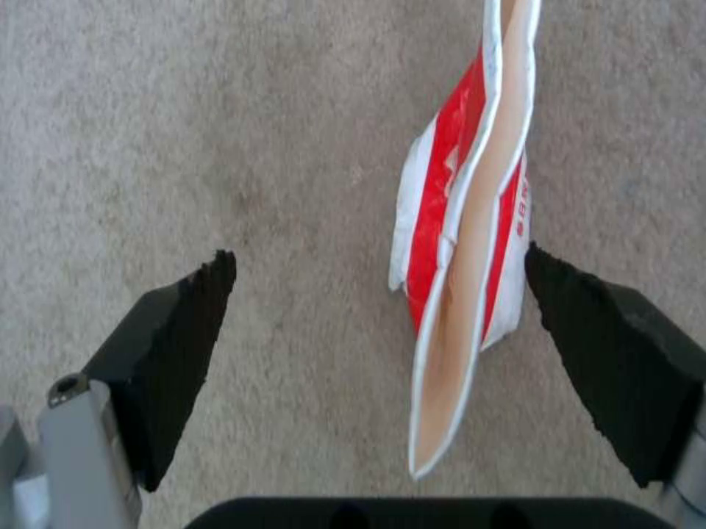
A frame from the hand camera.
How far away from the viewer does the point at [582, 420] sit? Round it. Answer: 19 centimeters.
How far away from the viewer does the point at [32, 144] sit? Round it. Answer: 32 centimeters.
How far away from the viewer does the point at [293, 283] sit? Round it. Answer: 24 centimeters.
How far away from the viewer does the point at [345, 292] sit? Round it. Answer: 23 centimeters.
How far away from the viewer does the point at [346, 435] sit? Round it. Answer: 22 centimeters.
